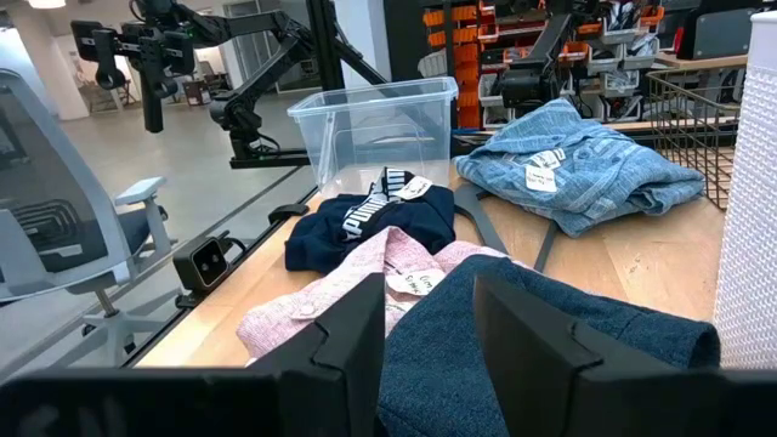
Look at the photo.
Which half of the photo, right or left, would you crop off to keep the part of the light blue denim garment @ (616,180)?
left
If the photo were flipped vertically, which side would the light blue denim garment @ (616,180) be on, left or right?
right
